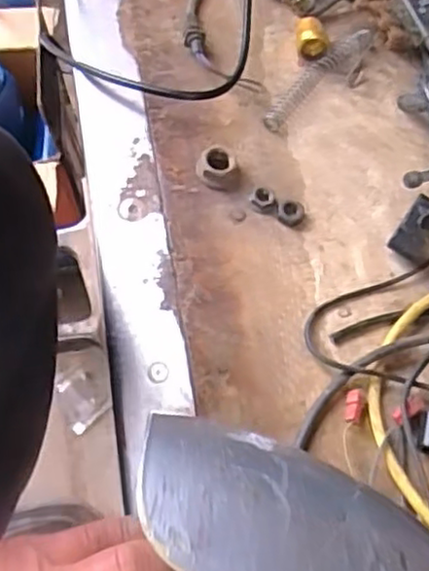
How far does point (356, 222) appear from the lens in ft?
1.384

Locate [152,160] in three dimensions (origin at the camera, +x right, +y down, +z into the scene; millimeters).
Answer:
(-38, -78, 423)

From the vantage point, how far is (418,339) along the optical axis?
38.2 centimetres

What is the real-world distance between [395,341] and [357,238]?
72 millimetres

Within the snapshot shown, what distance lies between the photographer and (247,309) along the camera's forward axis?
1.283 feet

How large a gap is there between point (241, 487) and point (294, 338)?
5.93 inches

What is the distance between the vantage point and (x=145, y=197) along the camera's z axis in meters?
0.413

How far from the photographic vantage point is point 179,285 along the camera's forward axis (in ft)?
1.284

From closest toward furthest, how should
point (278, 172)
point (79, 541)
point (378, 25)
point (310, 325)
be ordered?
point (79, 541)
point (310, 325)
point (278, 172)
point (378, 25)

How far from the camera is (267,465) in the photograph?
255 mm

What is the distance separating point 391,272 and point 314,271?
48 mm

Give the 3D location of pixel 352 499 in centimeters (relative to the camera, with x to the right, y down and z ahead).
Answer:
(5.2, 7.9, 25.7)

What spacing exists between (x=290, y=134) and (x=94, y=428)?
36.2 cm

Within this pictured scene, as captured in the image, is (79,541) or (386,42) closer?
(79,541)

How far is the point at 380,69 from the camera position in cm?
46.9

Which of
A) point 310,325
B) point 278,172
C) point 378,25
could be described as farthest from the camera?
point 378,25

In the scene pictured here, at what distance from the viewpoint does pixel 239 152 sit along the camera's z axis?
0.431m

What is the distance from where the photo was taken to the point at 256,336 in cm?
38.6

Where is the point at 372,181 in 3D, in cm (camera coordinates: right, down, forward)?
(10.3, -6.8, 43.4)

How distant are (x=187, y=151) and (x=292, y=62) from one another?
105 millimetres

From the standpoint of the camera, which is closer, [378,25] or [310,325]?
[310,325]

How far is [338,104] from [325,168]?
52 mm
